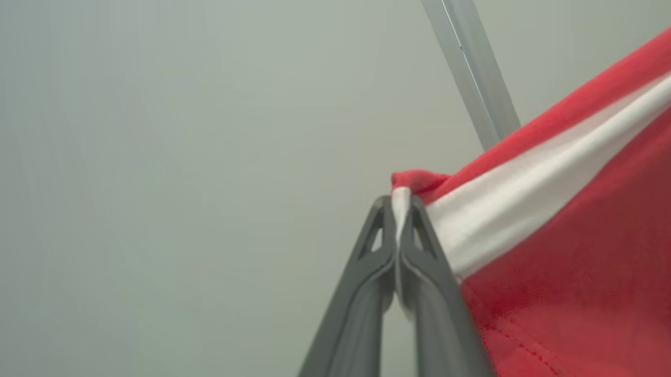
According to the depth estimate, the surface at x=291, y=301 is 51 cm from the camera.
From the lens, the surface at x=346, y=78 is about 48 cm away.
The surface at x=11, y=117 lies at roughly 44 cm from the camera.
